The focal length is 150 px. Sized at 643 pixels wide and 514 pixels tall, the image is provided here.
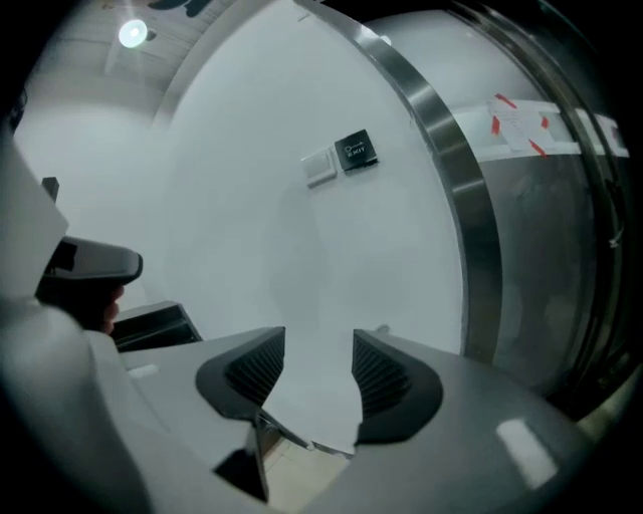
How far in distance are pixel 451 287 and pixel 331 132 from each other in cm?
48.9

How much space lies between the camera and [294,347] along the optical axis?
47.5cm

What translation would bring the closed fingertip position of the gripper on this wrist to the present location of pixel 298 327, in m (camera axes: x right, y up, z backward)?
(-0.071, -0.180, -0.353)

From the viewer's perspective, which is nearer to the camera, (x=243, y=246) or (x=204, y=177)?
(x=243, y=246)

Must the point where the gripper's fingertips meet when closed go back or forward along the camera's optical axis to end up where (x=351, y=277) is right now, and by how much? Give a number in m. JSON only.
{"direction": "forward", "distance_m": 0.263}

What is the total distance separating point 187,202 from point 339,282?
114.9 cm

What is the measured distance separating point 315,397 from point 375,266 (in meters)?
0.54

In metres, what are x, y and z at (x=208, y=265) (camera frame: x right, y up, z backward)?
(-0.617, -0.052, -0.703)

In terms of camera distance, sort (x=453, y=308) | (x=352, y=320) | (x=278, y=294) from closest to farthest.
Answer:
(x=453, y=308) → (x=352, y=320) → (x=278, y=294)

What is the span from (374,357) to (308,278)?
1.164 feet

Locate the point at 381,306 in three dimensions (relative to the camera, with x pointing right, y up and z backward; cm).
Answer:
(13.9, -12.2, -34.0)

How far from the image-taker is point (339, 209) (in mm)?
367

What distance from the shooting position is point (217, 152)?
0.60 meters

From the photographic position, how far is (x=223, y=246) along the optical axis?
2.017ft

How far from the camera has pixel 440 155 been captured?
0.22 meters

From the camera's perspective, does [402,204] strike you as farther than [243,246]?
No

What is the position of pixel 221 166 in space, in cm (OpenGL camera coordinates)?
(-49.0, 43.4, -58.9)

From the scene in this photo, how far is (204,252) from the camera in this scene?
712mm

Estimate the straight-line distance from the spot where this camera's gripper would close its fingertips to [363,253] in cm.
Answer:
27.1

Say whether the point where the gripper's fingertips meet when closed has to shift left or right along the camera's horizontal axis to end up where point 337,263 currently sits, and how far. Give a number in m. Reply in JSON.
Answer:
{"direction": "right", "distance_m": 0.042}

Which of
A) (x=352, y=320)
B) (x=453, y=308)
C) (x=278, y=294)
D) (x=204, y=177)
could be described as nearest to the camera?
(x=453, y=308)

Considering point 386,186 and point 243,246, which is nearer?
point 386,186

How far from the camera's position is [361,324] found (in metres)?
0.36

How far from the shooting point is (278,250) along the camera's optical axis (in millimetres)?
467

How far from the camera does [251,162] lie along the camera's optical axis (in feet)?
1.61

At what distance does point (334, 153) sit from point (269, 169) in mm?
232
